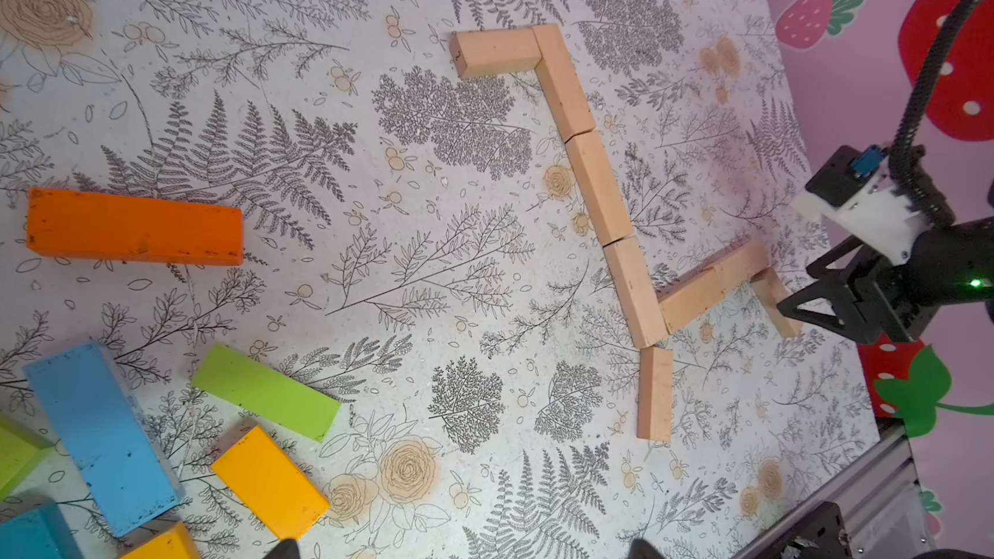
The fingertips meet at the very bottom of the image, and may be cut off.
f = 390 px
If I wanted my jaws lined up with the plain tan block at (589, 157), how far would I slide sideways? Round it. Answer: 10 centimeters to the right
How far is the plain tan block at (589, 157) beyond where the jaws currently end, along the gripper axis? Round it. Answer: roughly 30 centimeters
Quick sanity check: is the light blue block at (92, 410) closer than 10 centimeters to the end effector tips? Answer: no
